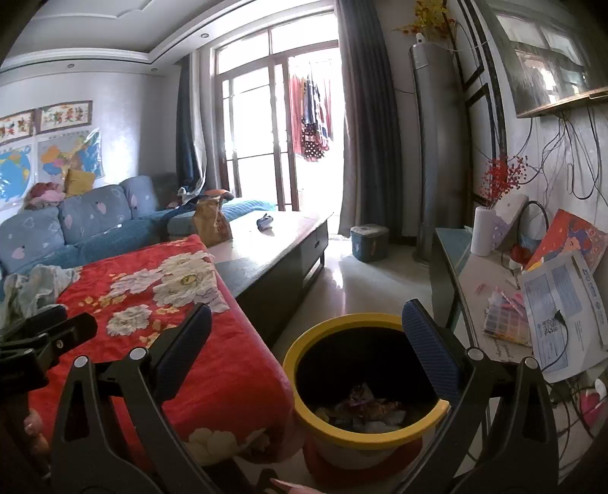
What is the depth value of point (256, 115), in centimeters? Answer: Around 251.5 cm
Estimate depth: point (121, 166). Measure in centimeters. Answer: Around 238.9 cm
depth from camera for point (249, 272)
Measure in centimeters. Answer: Around 85.9 cm
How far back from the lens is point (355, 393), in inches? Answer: Around 17.0 in
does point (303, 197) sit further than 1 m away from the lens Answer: Yes
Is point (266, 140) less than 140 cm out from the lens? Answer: No
